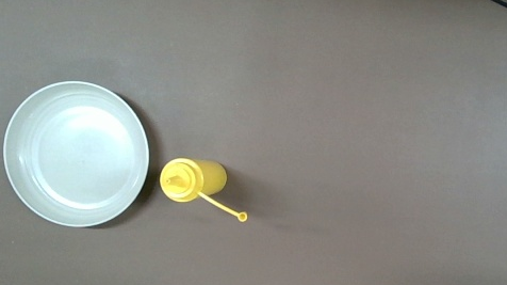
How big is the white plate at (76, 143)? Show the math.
Real size: about 19.8 cm
Opposite edges: (76, 81), (76, 225)
Apparent size = 225 - 81 = 144 px
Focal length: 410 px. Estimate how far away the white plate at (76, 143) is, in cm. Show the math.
Distance = focal length * real size / apparent size = 410 * 19.8 / 144 = 56.4 cm
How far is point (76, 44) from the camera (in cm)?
57.8
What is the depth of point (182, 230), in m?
0.592
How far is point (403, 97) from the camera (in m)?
0.583
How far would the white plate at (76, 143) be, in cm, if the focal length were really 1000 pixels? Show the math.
Distance = focal length * real size / apparent size = 1000 * 19.8 / 144 = 137.5 cm
